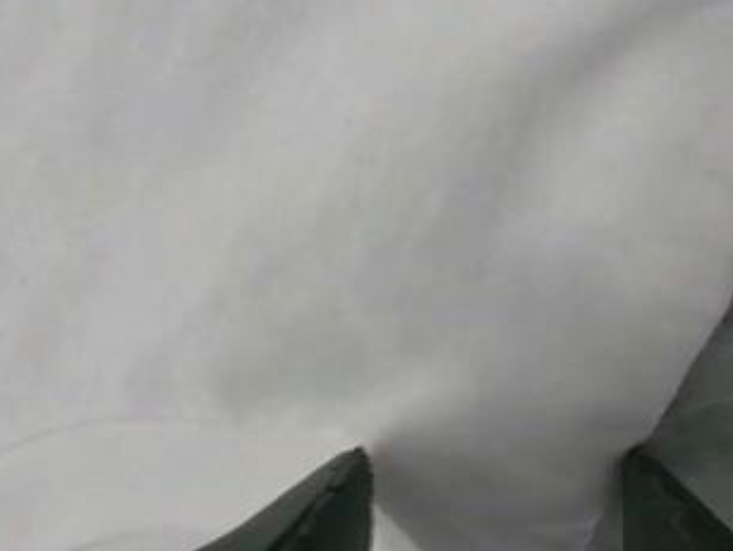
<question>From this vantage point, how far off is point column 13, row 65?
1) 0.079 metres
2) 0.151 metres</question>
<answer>2</answer>
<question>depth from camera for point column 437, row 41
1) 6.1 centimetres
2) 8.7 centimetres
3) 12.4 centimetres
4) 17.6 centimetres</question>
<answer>3</answer>
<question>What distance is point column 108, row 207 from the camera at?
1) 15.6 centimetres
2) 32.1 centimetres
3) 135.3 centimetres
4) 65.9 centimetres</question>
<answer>1</answer>
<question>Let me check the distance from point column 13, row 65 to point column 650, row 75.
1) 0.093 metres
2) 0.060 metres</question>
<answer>1</answer>
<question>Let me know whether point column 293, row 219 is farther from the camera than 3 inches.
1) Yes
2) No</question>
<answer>1</answer>
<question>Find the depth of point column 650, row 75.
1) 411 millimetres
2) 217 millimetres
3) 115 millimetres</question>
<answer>3</answer>
